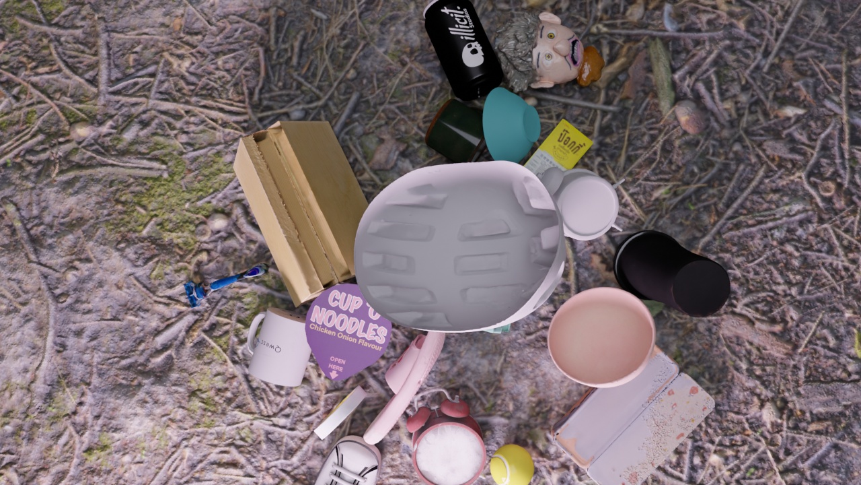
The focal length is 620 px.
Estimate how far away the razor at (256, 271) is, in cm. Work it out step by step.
Edge pixels: (188, 302), (266, 264)
Physical size across the line of sight: about 13.9 cm
Size in the image = sqrt((266 - 188)^2 + (302 - 264)^2) = 87 px
Distance from the camera = focal length * physical size / size in the image = 620 * 13.9 / 87 = 99.1 cm
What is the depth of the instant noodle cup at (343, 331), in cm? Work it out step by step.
Edge pixels: (315, 298), (373, 363)
Physical size across the line of sight: about 12.9 cm
Size in the image = sqrt((373 - 315)^2 + (363 - 298)^2) = 87 px
Distance from the camera = focal length * physical size / size in the image = 620 * 12.9 / 87 = 91.9 cm
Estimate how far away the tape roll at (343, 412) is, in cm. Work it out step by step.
Edge pixels: (363, 389), (317, 436)
Physical size across the line of sight: about 9.9 cm
Size in the image = sqrt((363 - 317)^2 + (436 - 389)^2) = 66 px
Distance from the camera = focal length * physical size / size in the image = 620 * 9.9 / 66 = 93.0 cm
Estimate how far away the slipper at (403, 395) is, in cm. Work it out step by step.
Edge pixels: (436, 332), (364, 441)
Physical size across the line of sight: about 19.6 cm
Size in the image = sqrt((436 - 364)^2 + (441 - 332)^2) = 131 px
Distance from the camera = focal length * physical size / size in the image = 620 * 19.6 / 131 = 92.8 cm
